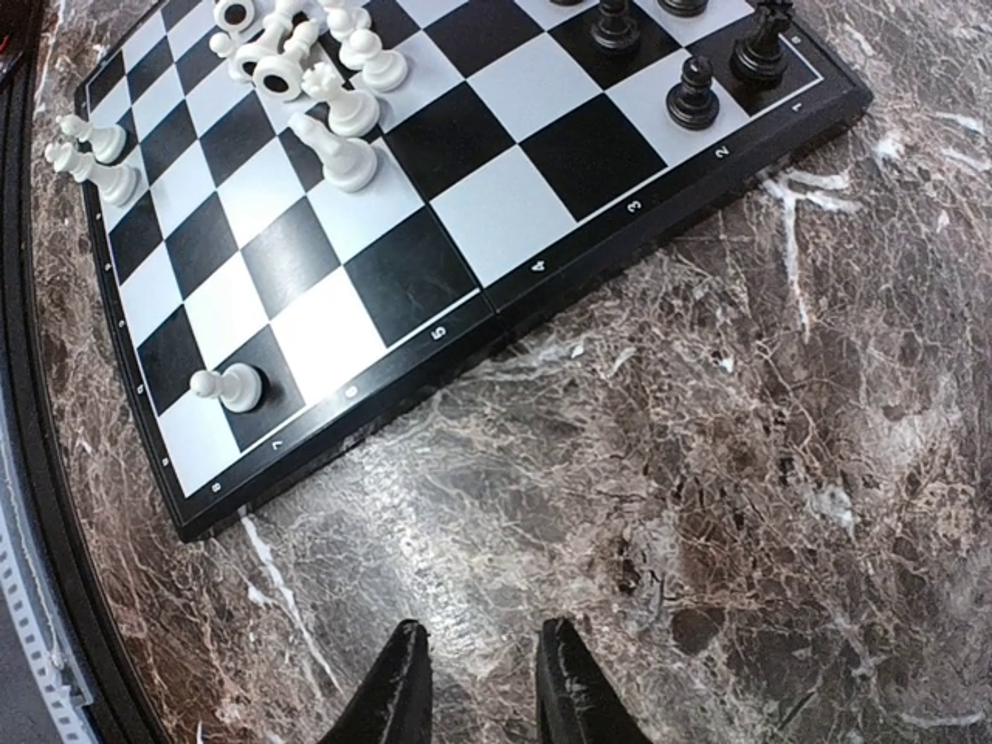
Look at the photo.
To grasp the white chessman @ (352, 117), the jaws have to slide left.
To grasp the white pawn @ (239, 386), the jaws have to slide left.
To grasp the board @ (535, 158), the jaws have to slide right.
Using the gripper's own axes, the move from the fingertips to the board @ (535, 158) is 15 mm right, 81 mm up and 96 mm forward.
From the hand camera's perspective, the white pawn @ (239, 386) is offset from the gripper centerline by 16 mm up.
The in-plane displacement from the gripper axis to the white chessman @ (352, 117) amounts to 42 mm left and 95 mm up.
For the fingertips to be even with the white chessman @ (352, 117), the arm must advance 111 mm.
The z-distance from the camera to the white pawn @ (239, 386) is 156 mm.
